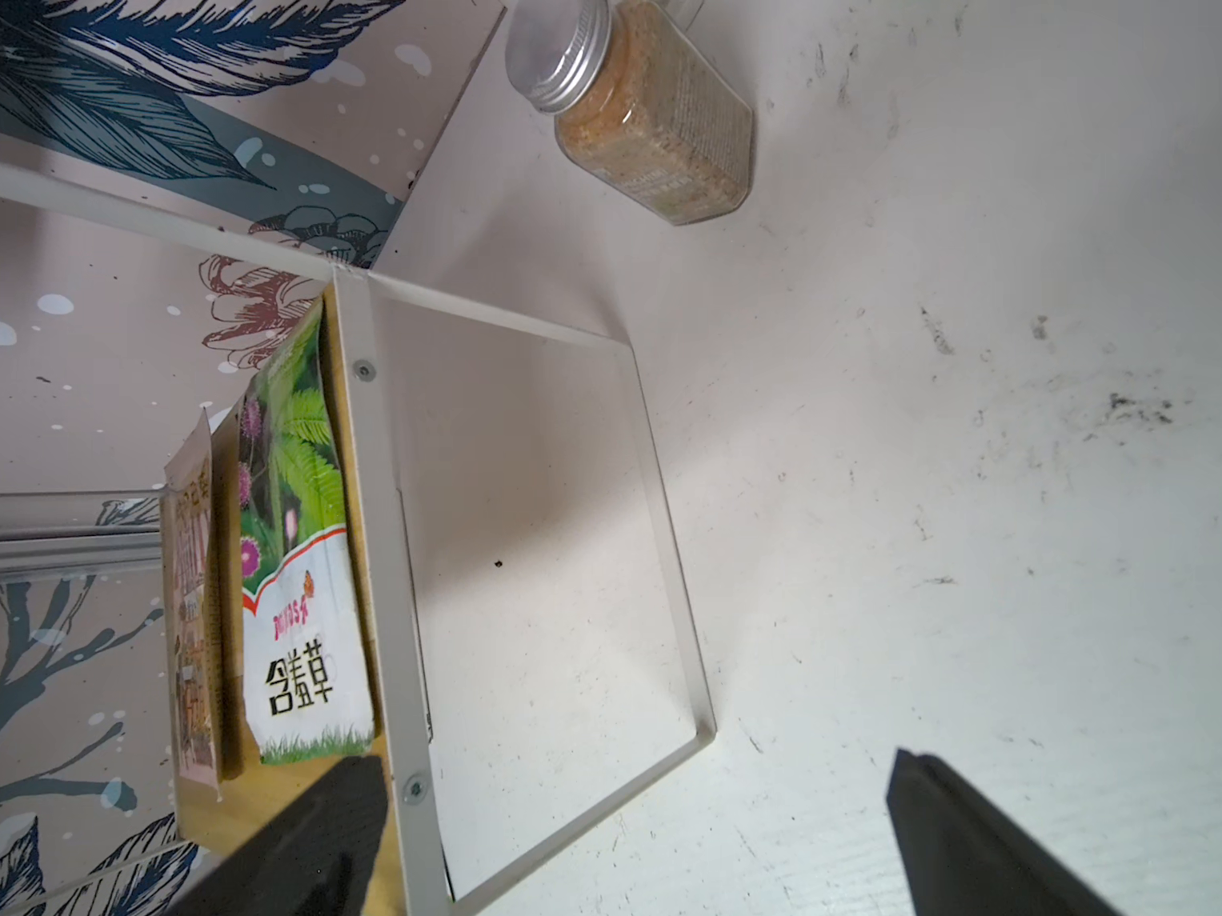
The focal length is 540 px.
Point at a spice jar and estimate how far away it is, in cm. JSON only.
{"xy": [655, 125], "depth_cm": 20.9}
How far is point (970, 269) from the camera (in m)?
0.207
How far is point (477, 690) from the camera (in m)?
0.406
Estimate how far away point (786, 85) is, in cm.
25.4
